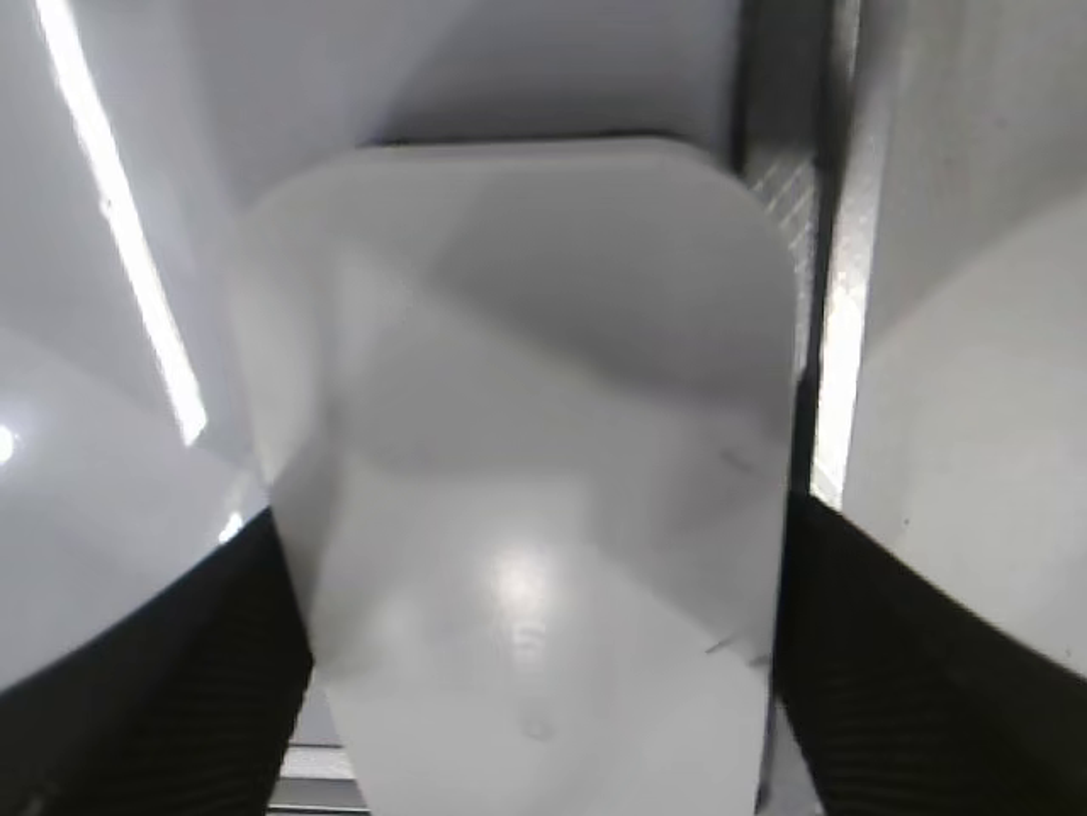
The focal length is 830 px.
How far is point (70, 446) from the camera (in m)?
0.140
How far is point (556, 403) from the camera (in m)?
0.094
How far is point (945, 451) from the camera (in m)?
0.140
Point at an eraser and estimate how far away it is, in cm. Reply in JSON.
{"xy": [529, 478], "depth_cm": 9.8}
